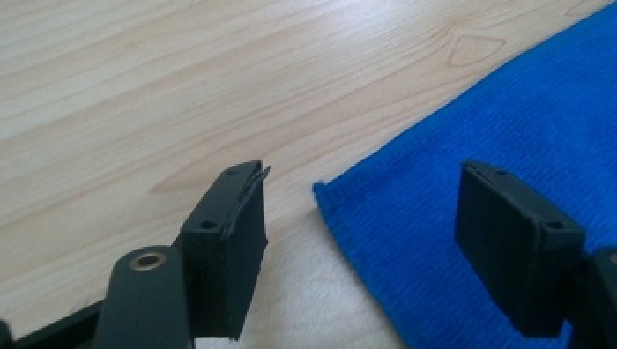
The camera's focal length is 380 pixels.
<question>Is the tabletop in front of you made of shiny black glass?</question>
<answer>No, the tabletop has a pale wood-grain surface.</answer>
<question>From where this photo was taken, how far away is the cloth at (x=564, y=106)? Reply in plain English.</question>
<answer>Depth: 14.4 centimetres.</answer>
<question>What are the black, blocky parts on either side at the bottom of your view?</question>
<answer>They are the fingers of your own gripper.</answer>
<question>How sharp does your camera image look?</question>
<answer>Somewhat soft and slightly grainy</answer>
